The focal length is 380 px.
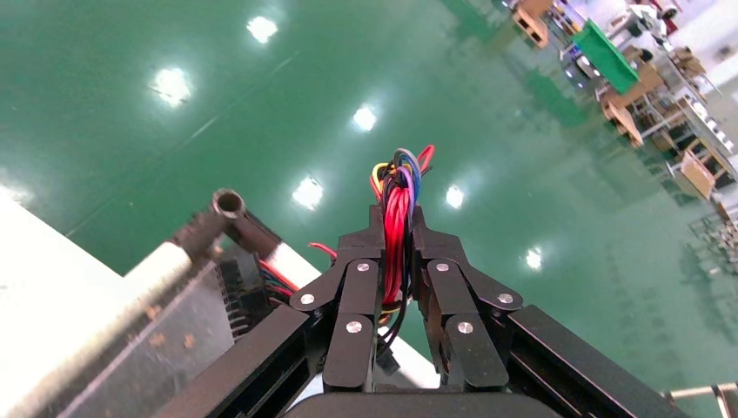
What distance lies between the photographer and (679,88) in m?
3.666

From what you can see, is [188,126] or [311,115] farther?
[311,115]

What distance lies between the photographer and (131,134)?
105.1 cm

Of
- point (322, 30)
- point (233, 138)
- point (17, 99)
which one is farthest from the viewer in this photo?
point (322, 30)

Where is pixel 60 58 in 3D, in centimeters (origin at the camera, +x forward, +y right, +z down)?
(104.1, -86.2, -42.8)

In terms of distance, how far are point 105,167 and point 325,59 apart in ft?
3.263

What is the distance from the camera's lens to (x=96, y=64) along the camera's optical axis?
3.571 feet

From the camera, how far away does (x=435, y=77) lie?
6.671 feet

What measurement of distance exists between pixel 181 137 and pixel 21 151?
362 millimetres

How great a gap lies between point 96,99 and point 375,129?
95.9 cm

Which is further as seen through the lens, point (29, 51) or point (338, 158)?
point (338, 158)

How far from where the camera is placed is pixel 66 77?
102.6 centimetres

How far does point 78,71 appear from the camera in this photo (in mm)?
1051

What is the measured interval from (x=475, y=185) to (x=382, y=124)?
20.37 inches

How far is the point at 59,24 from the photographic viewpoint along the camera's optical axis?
1085 mm

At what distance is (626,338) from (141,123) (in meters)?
2.189

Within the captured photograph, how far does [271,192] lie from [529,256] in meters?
1.181

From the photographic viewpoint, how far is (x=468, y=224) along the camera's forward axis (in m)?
1.603

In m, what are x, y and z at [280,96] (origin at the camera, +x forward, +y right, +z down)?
(1.410, -0.338, -0.435)

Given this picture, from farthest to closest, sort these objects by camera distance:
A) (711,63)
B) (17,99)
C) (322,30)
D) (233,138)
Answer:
(711,63) > (322,30) > (233,138) > (17,99)

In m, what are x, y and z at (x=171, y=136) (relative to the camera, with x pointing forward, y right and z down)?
(1.110, -0.587, -0.226)

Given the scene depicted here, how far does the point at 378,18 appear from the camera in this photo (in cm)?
201.6

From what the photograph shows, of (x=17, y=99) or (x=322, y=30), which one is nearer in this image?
(x=17, y=99)
